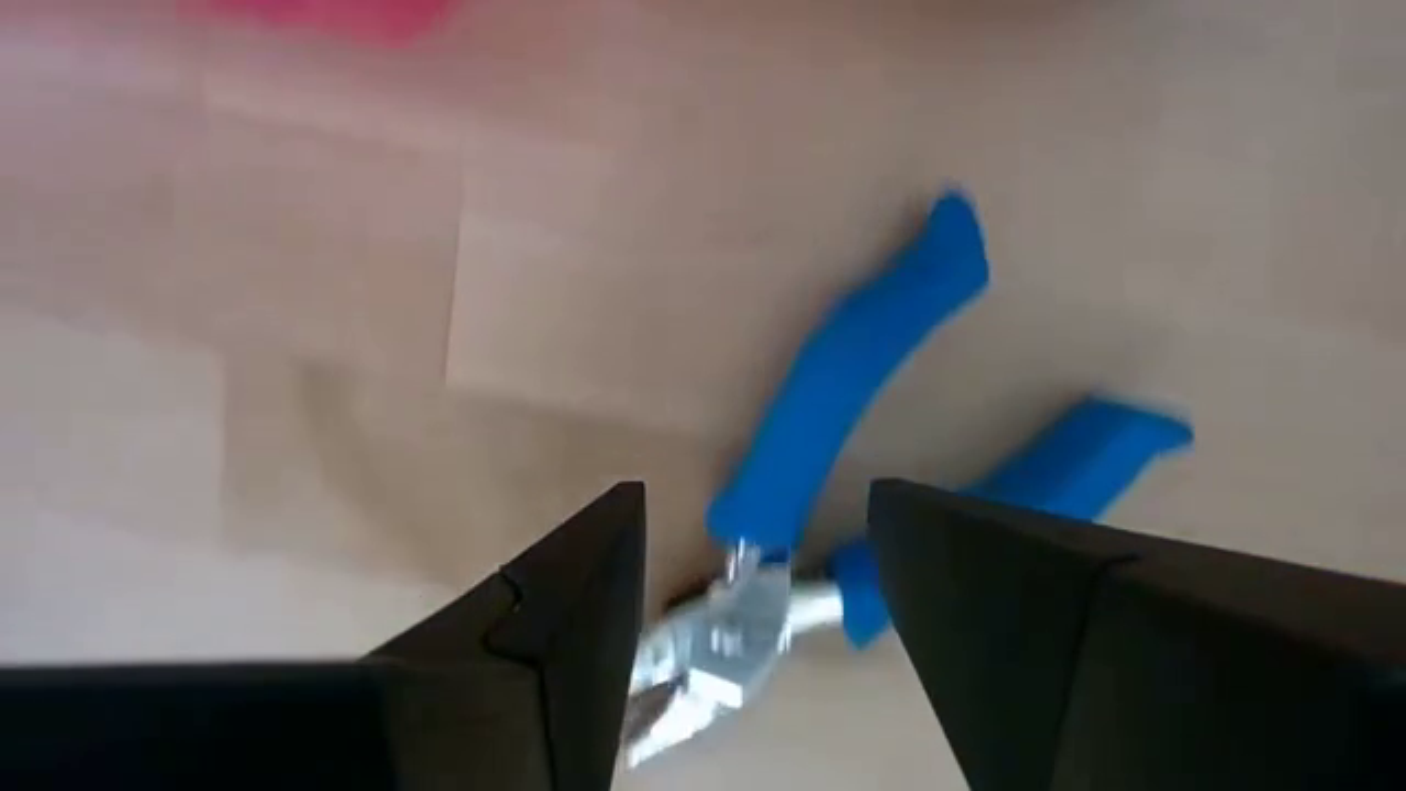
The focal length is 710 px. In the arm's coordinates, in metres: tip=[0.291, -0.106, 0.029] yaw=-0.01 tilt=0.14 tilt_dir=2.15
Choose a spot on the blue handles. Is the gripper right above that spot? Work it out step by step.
Blue handles: at (862, 385)
Going straight down, the gripper lands at: (765, 444)
Gap right in the image ≈ 0.019 m
Gap up in the image ≈ 0.012 m
Image right, in the arm's axes = (cos(yaw), sin(yaw)) = (cos(-0.01), sin(-0.01)) = (1.000, -0.010)
Image up, in the arm's axes = (-sin(yaw), cos(yaw)) = (0.010, 1.000)
Move = gap right × image right + gap up × image up = 0.019 × (1.000, -0.010) + 0.012 × (0.010, 1.000) = (0.019, 0.012) m
Target = tip + move = (0.291, -0.106) + (0.019, 0.012) = (0.310, -0.094) m
Length of the move = √(0.019² + 0.012²) = 0.022 m
Lined up (within 0.02 m)? 0.022 ≥ 0.02, so no
